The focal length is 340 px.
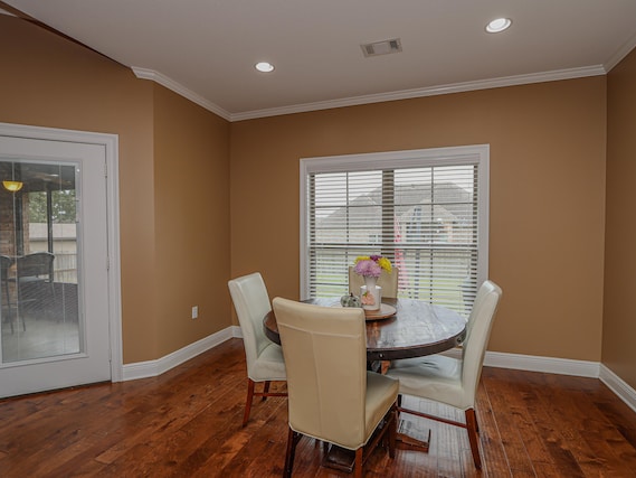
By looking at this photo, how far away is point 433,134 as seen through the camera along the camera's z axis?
336 cm

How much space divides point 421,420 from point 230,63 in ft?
10.4

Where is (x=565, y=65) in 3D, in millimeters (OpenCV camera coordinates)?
(2129, -1491, 2819)

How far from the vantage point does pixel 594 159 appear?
2.88 metres

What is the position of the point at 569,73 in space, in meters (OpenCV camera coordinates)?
(2.23, -1.46, 2.90)

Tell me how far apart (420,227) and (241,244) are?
7.05ft

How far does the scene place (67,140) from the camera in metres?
2.84

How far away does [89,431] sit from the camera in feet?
7.49

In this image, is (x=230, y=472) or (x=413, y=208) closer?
(x=230, y=472)

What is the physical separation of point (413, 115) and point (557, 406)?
2821mm

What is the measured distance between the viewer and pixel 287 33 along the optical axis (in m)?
2.45

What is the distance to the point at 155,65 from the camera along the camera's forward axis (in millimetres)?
2958

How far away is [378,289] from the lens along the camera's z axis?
2.34 metres

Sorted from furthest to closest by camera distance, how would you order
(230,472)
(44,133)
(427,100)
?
1. (427,100)
2. (44,133)
3. (230,472)

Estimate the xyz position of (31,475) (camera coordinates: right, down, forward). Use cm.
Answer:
(-154, 127, 189)

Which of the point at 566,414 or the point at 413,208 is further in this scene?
the point at 413,208

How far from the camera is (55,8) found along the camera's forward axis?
2.22 m

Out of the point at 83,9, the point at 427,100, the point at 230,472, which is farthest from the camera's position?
the point at 427,100

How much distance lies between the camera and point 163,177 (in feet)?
10.6

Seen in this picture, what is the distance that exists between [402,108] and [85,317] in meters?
3.54

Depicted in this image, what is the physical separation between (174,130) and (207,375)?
7.71 ft

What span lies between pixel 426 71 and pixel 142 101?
254 cm

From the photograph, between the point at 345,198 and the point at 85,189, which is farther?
the point at 345,198
